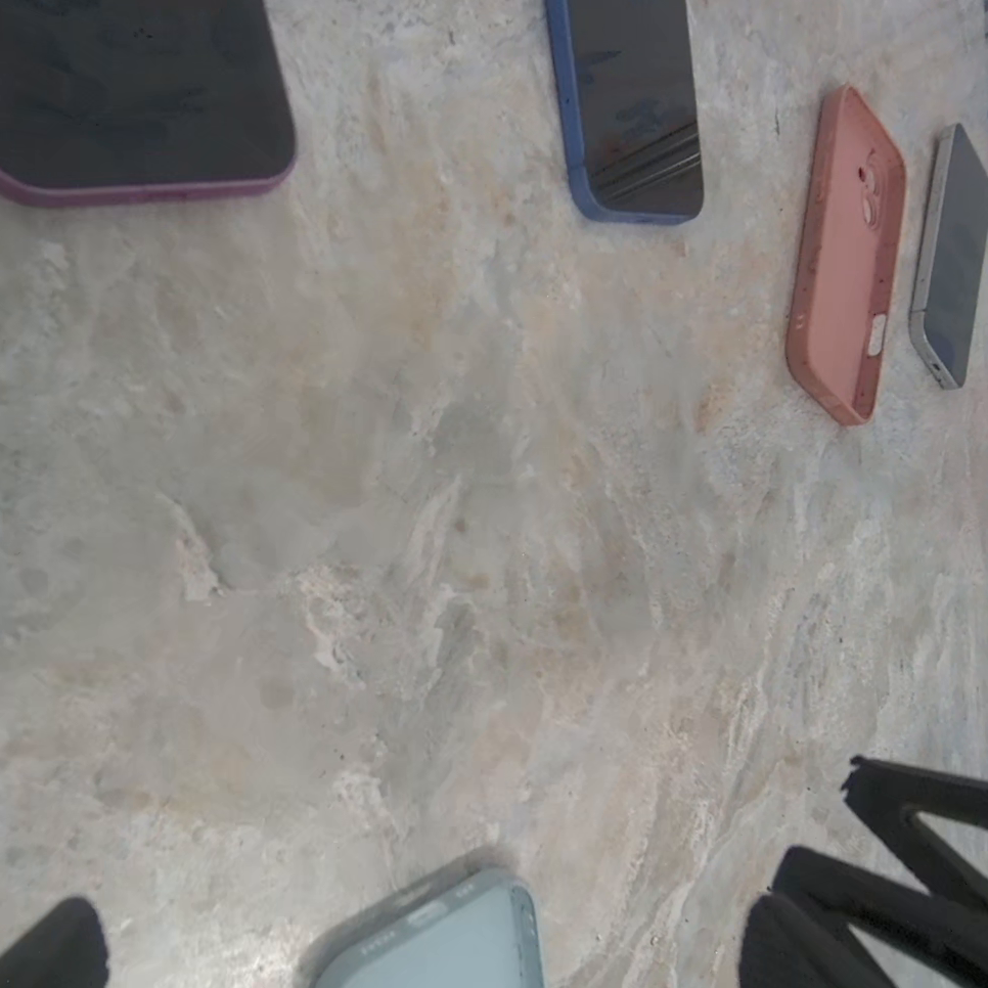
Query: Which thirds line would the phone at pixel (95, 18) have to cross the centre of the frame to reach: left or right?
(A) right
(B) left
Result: (A) right
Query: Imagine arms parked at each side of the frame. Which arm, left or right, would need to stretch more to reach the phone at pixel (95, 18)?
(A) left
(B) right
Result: (B) right
